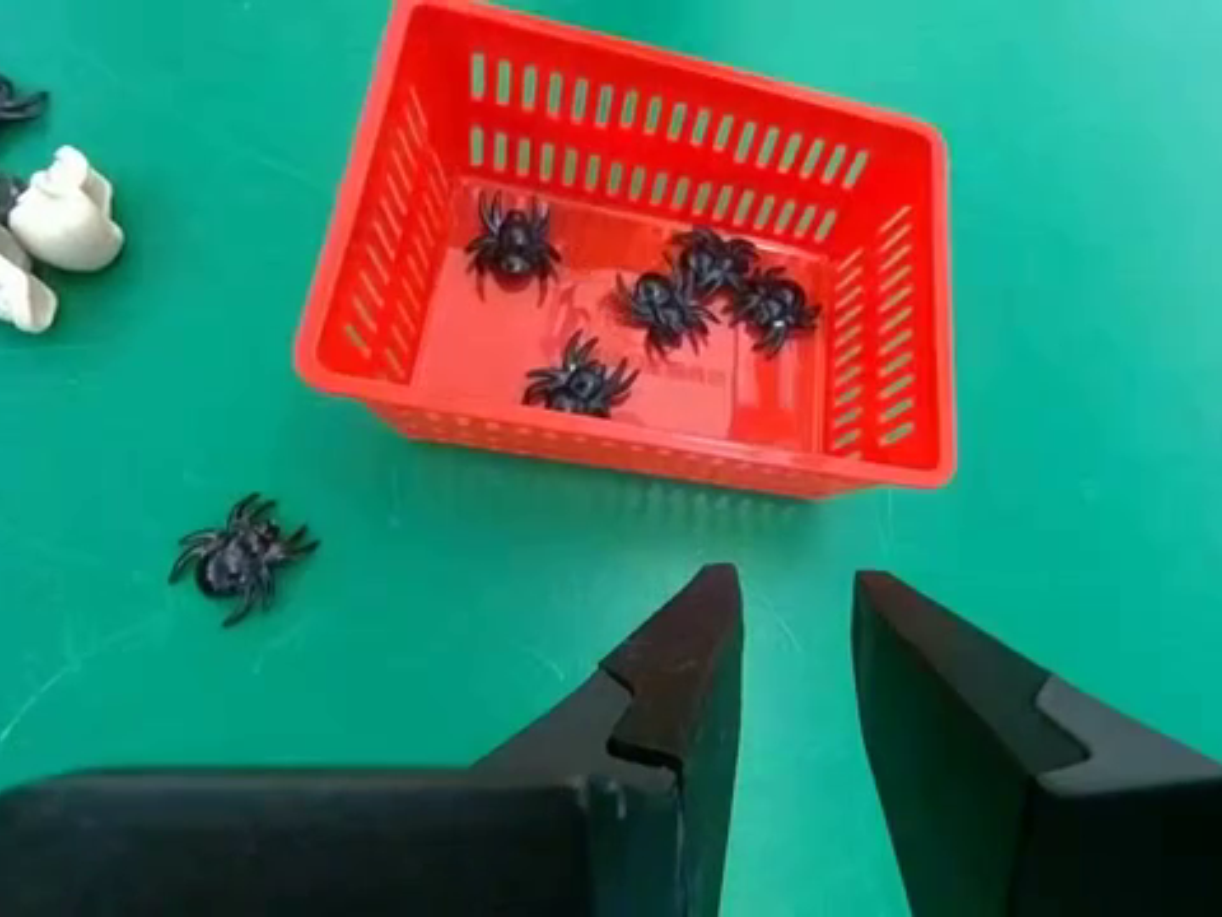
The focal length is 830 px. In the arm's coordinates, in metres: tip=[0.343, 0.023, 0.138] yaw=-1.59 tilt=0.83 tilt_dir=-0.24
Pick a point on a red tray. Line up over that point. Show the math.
Red tray: pixel (637, 255)
Spot straight below the gripper: (654, 729)
Offset right in the image ~ -0.014 m
Offset up in the image ~ 0.143 m
Image right, in the arm's axes = (cos(yaw), sin(yaw)) = (cos(-1.59), sin(-1.59)) = (-0.019, -1.000)
Image up, in the arm's axes = (-sin(yaw), cos(yaw)) = (1.000, -0.019)
Move = offset right * image right + offset up * image up = -0.014 * (-0.019, -1.000) + 0.143 * (1.000, -0.019) = (0.143, 0.011) m
Goal = tip + move = (0.343, 0.023) + (0.143, 0.011) = (0.486, 0.034) m
Distance to move = sqrt(0.143**2 + 0.011**2) = 0.143 m
Lined up to begin with (within 0.02 m)? 0.143 >= 0.02, so no
